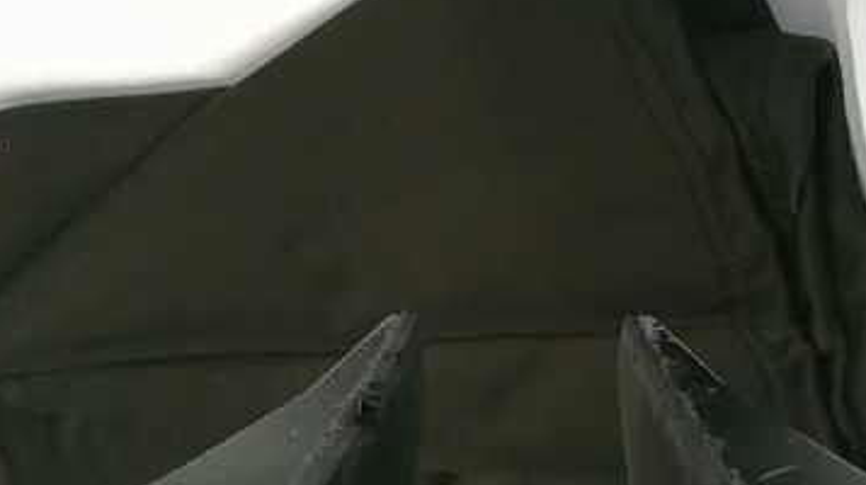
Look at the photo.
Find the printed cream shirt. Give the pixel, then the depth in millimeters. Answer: printed cream shirt not found
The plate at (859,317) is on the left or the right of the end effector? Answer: no plate in view
